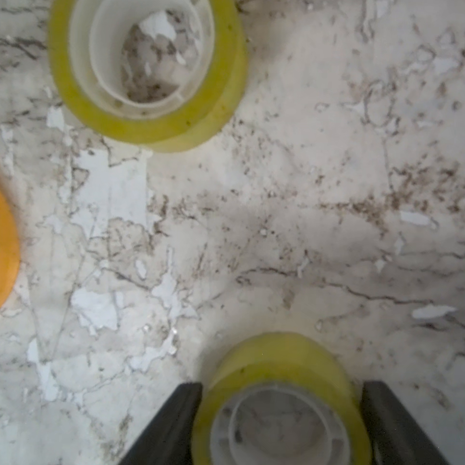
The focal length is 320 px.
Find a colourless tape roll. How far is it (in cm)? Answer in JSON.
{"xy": [281, 440], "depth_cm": 9.9}
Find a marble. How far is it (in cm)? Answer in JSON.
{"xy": [454, 200], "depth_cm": 9.1}
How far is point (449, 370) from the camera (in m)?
0.095
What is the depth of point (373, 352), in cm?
9.6
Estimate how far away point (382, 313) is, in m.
0.095
